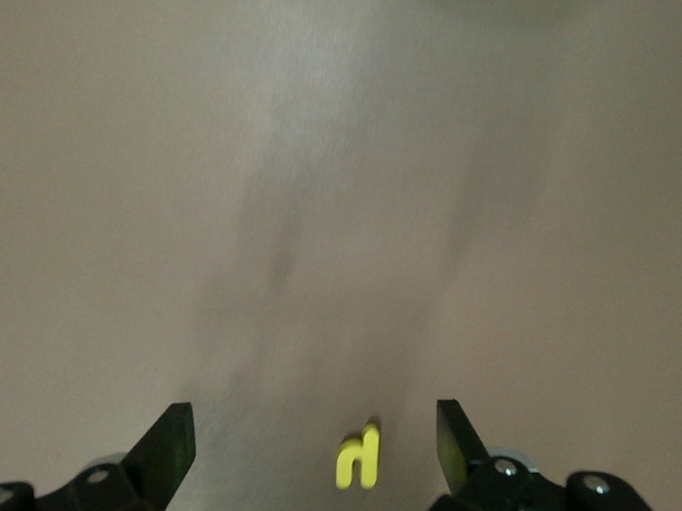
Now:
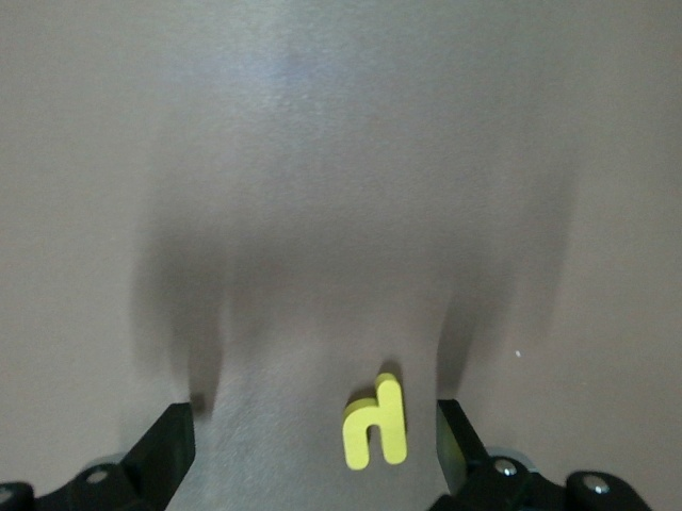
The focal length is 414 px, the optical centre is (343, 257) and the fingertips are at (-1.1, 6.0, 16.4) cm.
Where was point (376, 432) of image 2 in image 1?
[358, 465]
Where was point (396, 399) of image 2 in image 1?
[375, 444]
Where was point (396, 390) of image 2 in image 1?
[376, 437]
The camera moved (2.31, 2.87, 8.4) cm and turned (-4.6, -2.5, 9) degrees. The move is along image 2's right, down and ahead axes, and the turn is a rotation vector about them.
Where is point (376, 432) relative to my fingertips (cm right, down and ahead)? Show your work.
Match in image 1: (358, 465)
Lens distortion: small
With the camera's turn undone = (358, 465) rotated by (4.6, 2.5, -9) degrees = (404, 420)
Shift in x = 404 - 376 = 28 px
Pixels from centre = 404 - 343 = 61 px
Depth = (focal length * move right - pixels from centre * move ahead) / shift = (414 * 2.31 - 61 * 8.4) / 28 = (956.34 - 512.4) / 28 = 443.94 / 28 = 15.9 cm
Right of the camera = (x - centre x) * depth / focal length = (376 - 343) * 15.9 / 414 = 1.3 cm
Down from the camera = (y - centre y) * depth / focal length = (432 - 257) * 15.9 / 414 = 6.7 cm
Offset = (right, down, depth) - fingertips = (1.3, 6.7, 15.9) - (-1.1, 6.0, 16.4) = (2.4, 0.7, -0.5) cm
Between the fingers? maybe
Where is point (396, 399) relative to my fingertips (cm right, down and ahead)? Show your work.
Match in image 1: (375, 444)
Lens distortion: small
With the camera's turn undone = (375, 444) rotated by (4.6, 2.5, -9) degrees = (418, 398)
Shift in x = 418 - 396 = 22 px
Pixels from centre = 418 - 343 = 75 px
Depth = (focal length * move right - pixels from centre * move ahead) / shift = (414 * 2.31 - 75 * 8.4) / 22 = (956.34 - 630) / 22 = 326.34 / 22 = 14.8 cm
Right of the camera = (x - centre x) * depth / focal length = (396 - 343) * 14.8 / 414 = 1.9 cm
Down from the camera = (y - centre y) * depth / focal length = (399 - 257) * 14.8 / 414 = 5.1 cm
Offset = (right, down, depth) - fingertips = (1.9, 5.1, 14.8) - (-1.1, 6.0, 16.4) = (3.0, -0.9, -1.6) cm
Between the fingers? maybe
